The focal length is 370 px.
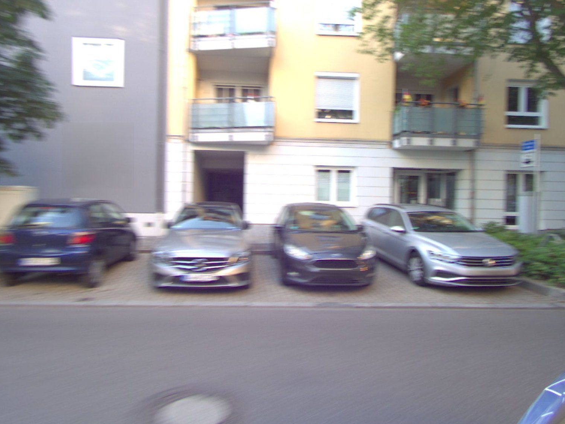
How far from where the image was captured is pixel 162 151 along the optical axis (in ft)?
39.2

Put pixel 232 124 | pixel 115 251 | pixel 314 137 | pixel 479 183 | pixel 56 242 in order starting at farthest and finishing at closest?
pixel 479 183, pixel 314 137, pixel 232 124, pixel 115 251, pixel 56 242

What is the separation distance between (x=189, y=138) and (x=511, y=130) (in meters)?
11.0

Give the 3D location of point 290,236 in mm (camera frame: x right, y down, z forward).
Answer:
(150, 452, 7140)

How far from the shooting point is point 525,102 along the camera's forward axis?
44.6ft

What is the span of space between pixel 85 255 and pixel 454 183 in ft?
43.4

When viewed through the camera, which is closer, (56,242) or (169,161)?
(56,242)

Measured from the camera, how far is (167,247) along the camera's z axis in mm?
6244

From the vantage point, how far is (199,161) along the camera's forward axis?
14.5m

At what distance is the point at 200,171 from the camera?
15112 millimetres

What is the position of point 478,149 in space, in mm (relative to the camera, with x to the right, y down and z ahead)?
(6700, -2064, 13256)

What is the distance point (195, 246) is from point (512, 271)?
5.48 m

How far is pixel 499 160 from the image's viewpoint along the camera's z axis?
43.9 feet

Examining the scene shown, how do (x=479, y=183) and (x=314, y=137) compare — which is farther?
(x=479, y=183)

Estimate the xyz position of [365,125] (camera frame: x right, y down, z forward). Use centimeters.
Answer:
(279, -283, 1280)

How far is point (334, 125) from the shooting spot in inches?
499

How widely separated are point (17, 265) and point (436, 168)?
13.6m

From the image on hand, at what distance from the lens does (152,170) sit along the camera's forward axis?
39.3 feet

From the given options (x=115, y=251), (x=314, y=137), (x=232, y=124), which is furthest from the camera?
(x=314, y=137)

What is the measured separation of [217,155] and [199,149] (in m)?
2.81

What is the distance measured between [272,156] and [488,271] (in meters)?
7.50

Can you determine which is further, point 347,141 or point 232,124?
point 347,141

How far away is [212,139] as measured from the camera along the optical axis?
38.5ft
